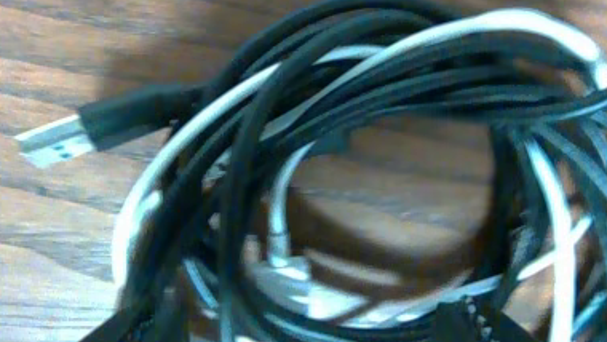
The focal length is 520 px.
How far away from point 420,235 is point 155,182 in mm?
71

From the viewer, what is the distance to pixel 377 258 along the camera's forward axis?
0.143 metres

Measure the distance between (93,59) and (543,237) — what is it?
127 mm

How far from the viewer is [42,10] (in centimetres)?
13.2

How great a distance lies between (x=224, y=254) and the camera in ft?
0.388

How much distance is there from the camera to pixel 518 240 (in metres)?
0.138

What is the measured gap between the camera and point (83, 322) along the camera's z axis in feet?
0.465

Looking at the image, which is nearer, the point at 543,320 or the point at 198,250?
the point at 198,250

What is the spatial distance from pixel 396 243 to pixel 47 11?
110 millimetres

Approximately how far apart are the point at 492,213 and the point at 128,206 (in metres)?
0.095

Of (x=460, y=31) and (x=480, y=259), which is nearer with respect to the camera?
(x=460, y=31)

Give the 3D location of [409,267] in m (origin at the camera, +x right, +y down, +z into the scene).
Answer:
(0.029, 0.026, 0.143)

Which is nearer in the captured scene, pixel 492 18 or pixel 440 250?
pixel 492 18

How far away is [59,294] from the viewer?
0.461ft

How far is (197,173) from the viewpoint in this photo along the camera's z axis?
0.388 feet

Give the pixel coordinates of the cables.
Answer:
[436, 55]

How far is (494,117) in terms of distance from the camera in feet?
0.391

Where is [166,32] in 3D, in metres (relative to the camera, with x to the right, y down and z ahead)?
(-0.035, -0.036, 0.134)
